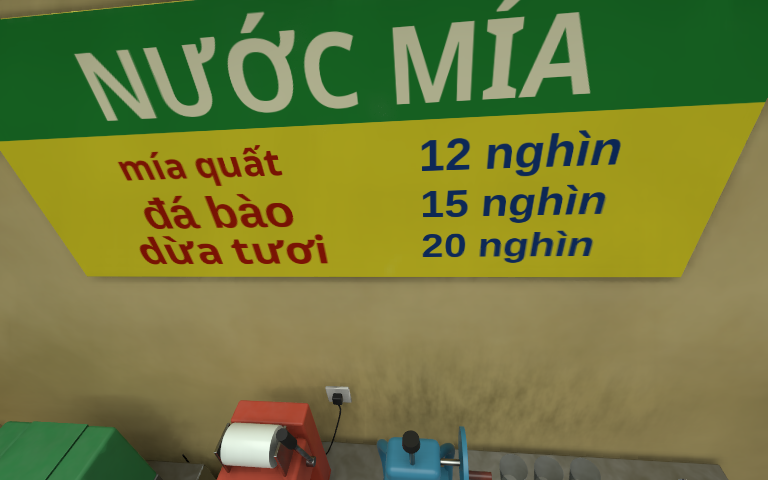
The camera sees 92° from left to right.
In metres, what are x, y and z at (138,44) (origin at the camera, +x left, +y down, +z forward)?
(0.439, -0.350, 0.660)

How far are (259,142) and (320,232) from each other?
235 millimetres

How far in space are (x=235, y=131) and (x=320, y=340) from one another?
638 mm

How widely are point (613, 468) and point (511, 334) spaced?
72.4 cm

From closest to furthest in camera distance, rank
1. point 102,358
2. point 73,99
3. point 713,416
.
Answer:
point 73,99 → point 713,416 → point 102,358

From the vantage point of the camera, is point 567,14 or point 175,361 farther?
point 175,361

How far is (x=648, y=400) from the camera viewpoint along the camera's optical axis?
1.108 metres

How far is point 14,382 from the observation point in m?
1.411

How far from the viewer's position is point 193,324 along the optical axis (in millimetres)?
1111

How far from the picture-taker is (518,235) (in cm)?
80.9

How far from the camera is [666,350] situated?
983 millimetres

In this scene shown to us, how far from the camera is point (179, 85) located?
0.695 m

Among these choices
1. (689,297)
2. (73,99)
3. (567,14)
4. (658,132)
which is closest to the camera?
(567,14)

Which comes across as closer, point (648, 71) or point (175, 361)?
point (648, 71)

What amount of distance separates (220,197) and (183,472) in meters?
1.333

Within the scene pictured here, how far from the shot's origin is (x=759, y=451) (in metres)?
1.200

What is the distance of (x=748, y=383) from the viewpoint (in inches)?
40.34

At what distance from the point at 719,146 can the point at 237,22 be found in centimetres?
87.6

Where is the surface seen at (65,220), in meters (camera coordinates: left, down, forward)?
(0.785, -0.048, 0.910)

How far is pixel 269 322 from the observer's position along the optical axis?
107.3 cm

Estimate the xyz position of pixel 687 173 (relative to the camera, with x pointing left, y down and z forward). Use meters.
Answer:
(-0.573, -0.126, 0.696)

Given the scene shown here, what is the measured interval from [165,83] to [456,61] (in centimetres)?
53.9

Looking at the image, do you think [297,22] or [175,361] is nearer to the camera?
[297,22]
